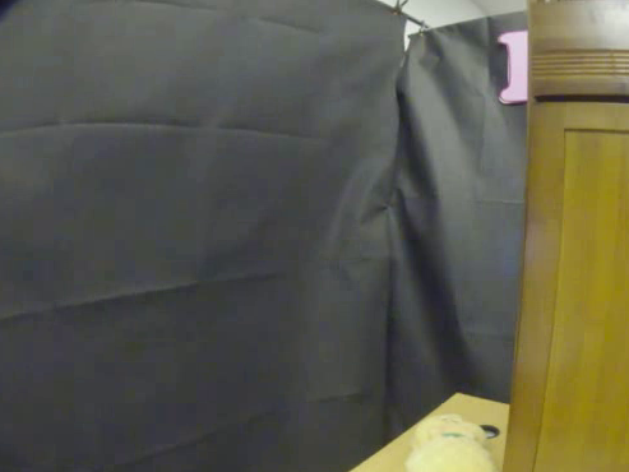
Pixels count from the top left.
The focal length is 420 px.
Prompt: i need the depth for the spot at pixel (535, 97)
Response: Estimated at 20.2 cm.

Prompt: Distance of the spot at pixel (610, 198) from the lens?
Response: Around 17.6 cm.

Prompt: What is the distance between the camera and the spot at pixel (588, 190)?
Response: Approximately 18.4 cm.

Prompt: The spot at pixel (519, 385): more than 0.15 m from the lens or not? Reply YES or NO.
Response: YES

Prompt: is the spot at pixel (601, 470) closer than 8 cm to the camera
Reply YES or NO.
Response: NO

